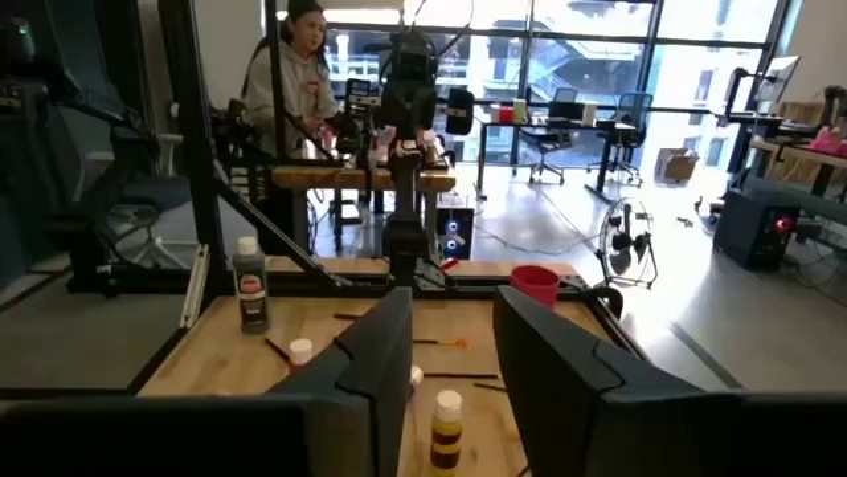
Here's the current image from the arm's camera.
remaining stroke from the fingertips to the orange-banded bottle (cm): 25.8
